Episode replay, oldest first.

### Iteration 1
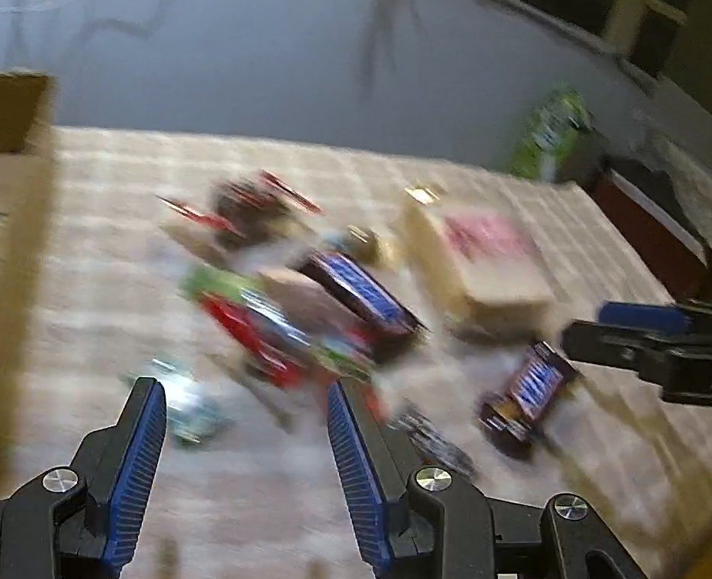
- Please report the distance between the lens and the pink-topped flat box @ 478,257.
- 30 cm.
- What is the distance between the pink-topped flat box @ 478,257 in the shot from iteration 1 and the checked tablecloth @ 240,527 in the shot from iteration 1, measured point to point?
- 21 cm.
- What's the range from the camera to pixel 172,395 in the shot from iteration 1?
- 18 cm.

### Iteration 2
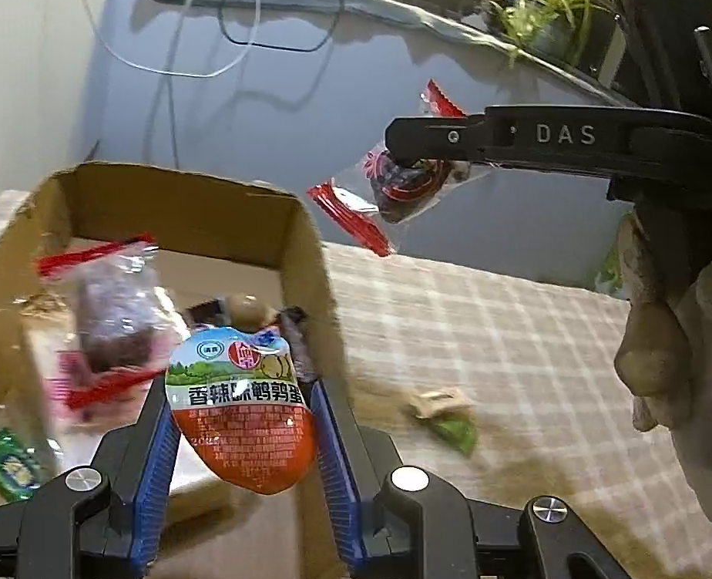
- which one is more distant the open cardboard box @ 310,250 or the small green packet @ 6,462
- The open cardboard box.

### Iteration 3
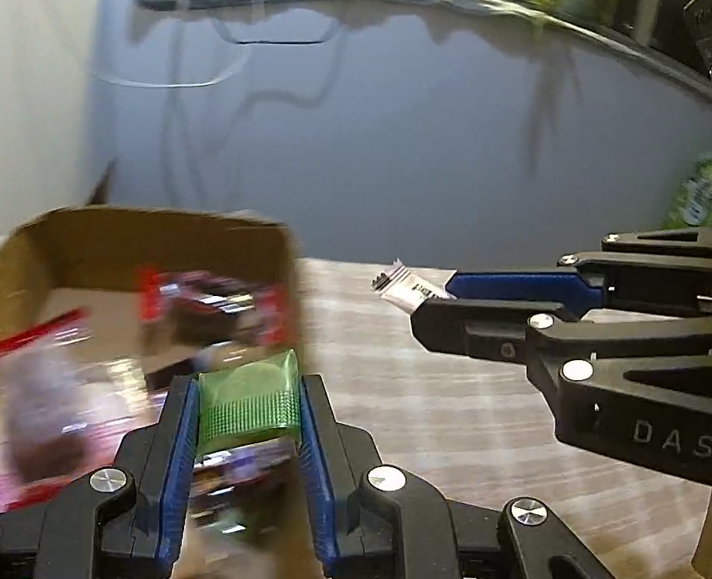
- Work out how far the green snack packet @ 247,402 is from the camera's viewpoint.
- 11 cm.
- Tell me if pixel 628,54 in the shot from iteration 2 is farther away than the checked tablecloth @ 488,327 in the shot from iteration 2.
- Yes.
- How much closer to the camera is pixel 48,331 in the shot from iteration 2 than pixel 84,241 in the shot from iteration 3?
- 9 cm.
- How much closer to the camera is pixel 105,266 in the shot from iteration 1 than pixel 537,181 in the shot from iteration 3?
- 59 cm.
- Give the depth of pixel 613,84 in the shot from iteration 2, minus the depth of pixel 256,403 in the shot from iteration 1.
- 140 cm.
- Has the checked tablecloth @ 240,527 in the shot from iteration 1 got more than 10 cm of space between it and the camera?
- Yes.
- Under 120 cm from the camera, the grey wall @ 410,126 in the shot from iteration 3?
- Yes.
